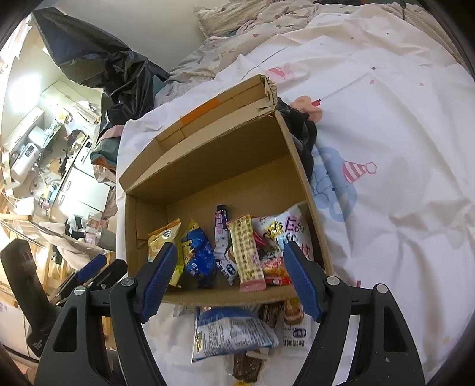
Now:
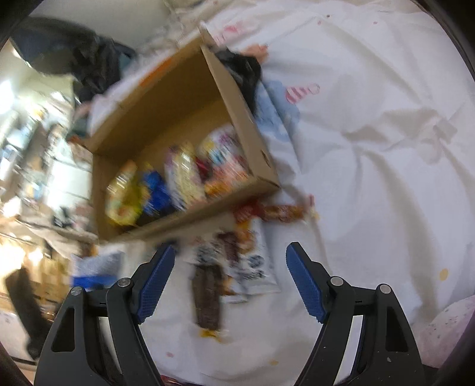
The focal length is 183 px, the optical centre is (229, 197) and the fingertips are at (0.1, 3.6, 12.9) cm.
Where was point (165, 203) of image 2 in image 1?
[210, 265]
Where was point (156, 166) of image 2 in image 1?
[201, 223]
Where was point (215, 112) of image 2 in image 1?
[268, 175]
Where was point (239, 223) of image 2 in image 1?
[289, 299]
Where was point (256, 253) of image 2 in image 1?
[301, 326]
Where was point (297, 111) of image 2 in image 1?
[355, 193]
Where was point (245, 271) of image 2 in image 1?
[288, 339]
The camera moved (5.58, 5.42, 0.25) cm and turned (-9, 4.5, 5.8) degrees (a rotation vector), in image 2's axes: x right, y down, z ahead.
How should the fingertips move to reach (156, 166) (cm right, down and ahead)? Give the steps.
In image 1: (201, 223)
Lens distortion: too large to triangulate
Depth ≈ 31.4 cm
Right of the camera ≈ -13.5 cm
Down from the camera ≈ -5.8 cm
Offset = (right, down, depth) − fingertips = (-13.5, -5.8, 31.4) − (0.1, 3.6, 12.9) = (-13.6, -9.4, 18.5) cm
Is that point where the fingertips would close? no
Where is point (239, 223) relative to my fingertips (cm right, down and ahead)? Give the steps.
In image 1: (289, 299)
Lens distortion: too large to triangulate
Depth ≈ 20.7 cm
Right of the camera = (x − centre x) × depth ÷ focal length = (239 − 229) × 20.7 ÷ 183 = 1.1 cm
Down from the camera = (y − centre y) × depth ÷ focal length = (223 − 197) × 20.7 ÷ 183 = 2.9 cm
Offset = (right, down, depth) − fingertips = (1.1, 2.9, 20.7) − (0.1, 3.6, 12.9) = (1.0, -0.7, 7.8) cm
Is that point where the fingertips would close? no
